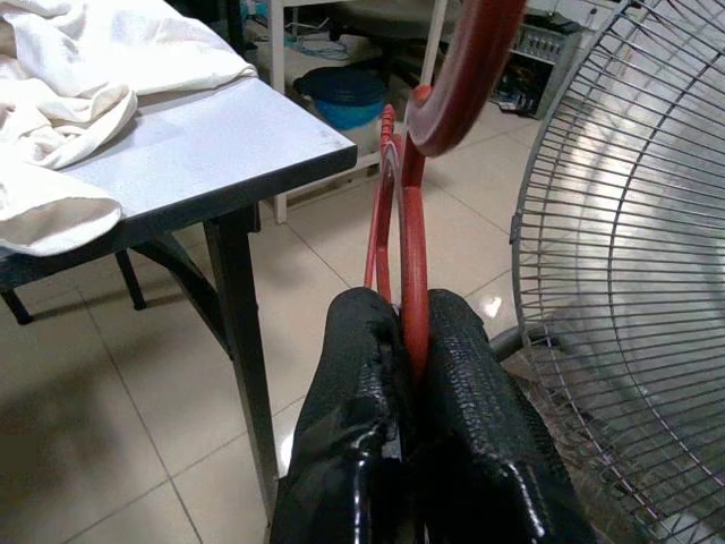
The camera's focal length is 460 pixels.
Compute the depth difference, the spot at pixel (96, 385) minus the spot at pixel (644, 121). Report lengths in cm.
65
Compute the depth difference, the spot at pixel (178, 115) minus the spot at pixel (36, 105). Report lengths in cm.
5
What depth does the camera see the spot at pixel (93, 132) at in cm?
25
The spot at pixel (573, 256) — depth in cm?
33
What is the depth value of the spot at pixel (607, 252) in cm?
32
